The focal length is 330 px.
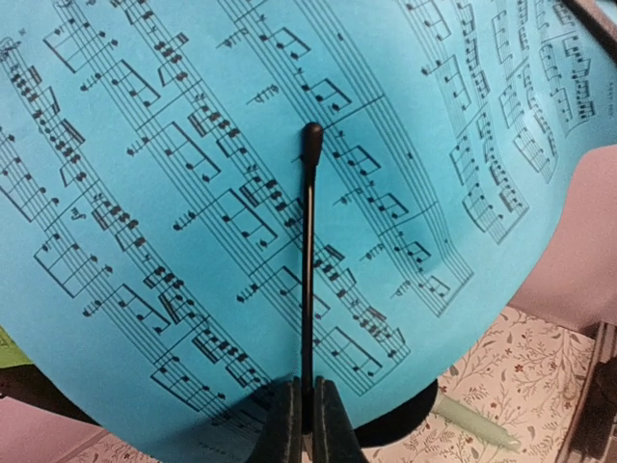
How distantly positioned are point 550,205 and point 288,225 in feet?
0.392

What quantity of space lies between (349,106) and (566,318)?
0.800m

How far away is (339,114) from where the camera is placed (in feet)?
0.284

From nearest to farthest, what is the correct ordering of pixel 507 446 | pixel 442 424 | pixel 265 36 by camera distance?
1. pixel 265 36
2. pixel 507 446
3. pixel 442 424

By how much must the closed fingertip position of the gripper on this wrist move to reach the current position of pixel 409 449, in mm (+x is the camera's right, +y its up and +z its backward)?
(173, -319, -353)

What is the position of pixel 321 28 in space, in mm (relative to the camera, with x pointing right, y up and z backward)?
(4, 54, -78)

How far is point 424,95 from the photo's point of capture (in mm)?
90

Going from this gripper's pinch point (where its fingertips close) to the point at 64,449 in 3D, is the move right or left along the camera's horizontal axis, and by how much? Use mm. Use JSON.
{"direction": "left", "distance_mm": 565}

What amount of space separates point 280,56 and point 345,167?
37mm

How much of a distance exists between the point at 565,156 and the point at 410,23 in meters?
0.102

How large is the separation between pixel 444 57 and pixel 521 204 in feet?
0.228

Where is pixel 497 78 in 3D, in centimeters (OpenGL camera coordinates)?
(7.3, 5.6, -10.1)

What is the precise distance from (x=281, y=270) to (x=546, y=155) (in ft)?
0.413

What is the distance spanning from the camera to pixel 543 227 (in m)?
0.120

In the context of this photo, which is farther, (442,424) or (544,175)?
(442,424)

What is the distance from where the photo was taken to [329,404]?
0.076 metres

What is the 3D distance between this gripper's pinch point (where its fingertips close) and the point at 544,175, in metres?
0.132

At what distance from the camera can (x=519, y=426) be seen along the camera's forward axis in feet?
1.350

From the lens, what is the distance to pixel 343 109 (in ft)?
0.283

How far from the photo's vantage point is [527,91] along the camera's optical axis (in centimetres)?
11.0

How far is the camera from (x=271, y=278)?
0.317 feet

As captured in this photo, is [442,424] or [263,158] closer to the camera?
[263,158]

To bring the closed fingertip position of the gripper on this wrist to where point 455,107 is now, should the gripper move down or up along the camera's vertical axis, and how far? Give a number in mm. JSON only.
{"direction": "up", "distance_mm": 91}

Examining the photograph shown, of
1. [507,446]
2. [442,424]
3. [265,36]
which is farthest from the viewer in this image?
[442,424]

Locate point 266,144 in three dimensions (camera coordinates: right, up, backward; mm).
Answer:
(-11, 22, -86)

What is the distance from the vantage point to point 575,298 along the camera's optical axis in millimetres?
539

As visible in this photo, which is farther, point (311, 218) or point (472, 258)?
point (472, 258)
